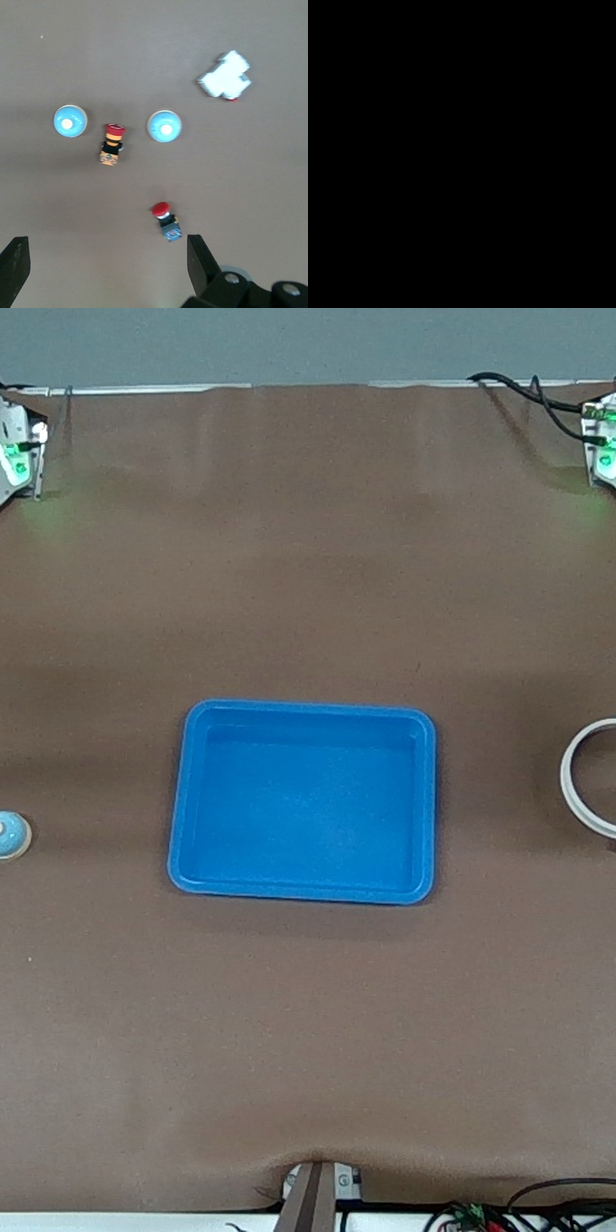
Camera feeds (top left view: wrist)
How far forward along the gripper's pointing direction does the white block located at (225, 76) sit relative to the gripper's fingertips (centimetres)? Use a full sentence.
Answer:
Along where the gripper points, the separation between its tips and the white block located at (225, 76) is 33.2 centimetres.
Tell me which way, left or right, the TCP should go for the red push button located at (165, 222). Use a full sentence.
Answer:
For alignment with the red push button located at (165, 222), the direction of travel is right.
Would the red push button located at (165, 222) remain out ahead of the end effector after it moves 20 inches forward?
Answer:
no
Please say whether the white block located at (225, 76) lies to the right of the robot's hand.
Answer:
yes
